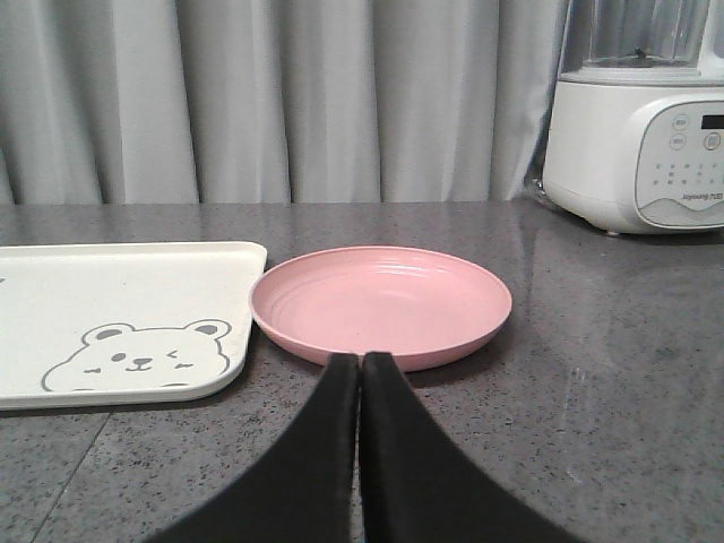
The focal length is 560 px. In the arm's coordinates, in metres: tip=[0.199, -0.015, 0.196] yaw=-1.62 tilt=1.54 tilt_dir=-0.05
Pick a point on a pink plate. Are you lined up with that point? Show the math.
Pink plate: pixel (379, 301)
Where the gripper would land, going straight down: below the image
Gap right in the image ≈ 0.017 m
Gap up in the image ≈ 0.313 m
Image right, in the arm's axes = (cos(yaw), sin(yaw)) = (cos(-1.62), sin(-1.62)) = (-0.049, -0.999)
Image up, in the arm's axes = (-sin(yaw), cos(yaw)) = (0.999, -0.049)
Move = gap right * image right + gap up * image up = 0.017 * (-0.049, -0.999) + 0.313 * (0.999, -0.049) = (0.312, -0.032) m
Goal = tip + move = (0.199, -0.015) + (0.312, -0.032) = (0.511, -0.047) m
Length of the move = sqrt(0.312^2 + (-0.032)^2) = 0.314 m
Lined up (within 0.02 m)? 0.314 >= 0.02, so no
